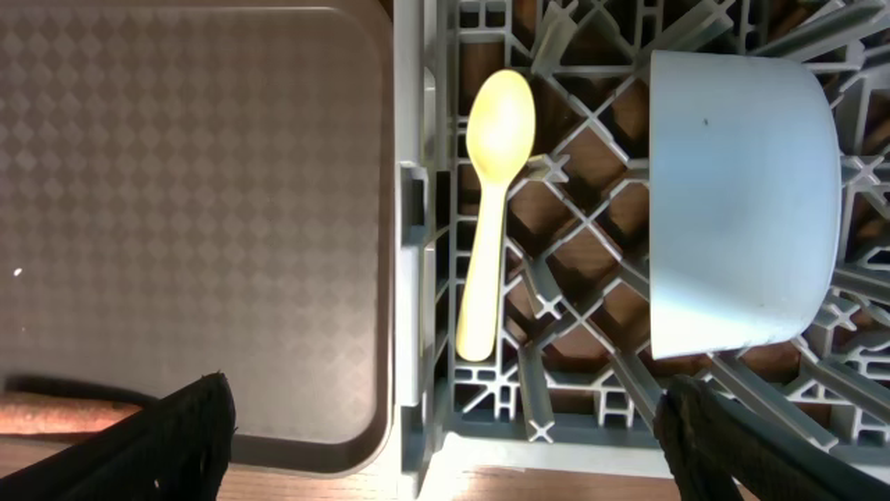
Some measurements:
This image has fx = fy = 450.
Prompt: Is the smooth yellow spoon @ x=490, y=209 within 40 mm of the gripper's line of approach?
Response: Yes.

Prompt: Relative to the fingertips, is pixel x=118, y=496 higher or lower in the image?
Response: Lower.

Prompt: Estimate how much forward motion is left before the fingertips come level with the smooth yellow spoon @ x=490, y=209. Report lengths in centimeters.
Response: 14.7 cm.

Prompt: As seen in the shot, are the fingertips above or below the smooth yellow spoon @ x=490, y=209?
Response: Below.

